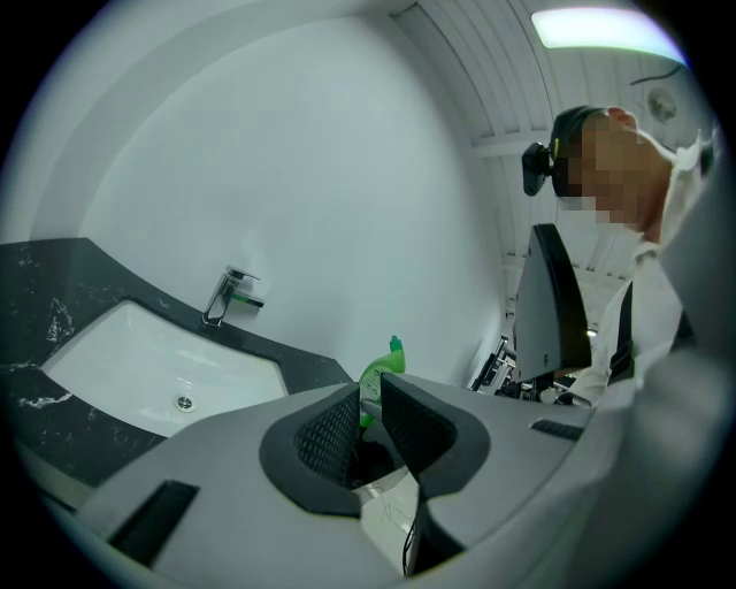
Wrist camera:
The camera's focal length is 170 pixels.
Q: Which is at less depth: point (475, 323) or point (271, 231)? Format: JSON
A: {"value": "point (271, 231)"}
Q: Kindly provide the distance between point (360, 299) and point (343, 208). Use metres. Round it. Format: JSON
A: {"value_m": 0.38}
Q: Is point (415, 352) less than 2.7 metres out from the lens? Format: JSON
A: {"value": true}
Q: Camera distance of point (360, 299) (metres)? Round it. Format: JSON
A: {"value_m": 0.76}
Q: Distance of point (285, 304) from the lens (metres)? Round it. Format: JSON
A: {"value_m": 0.56}
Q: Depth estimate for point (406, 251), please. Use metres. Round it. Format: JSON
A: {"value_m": 0.87}
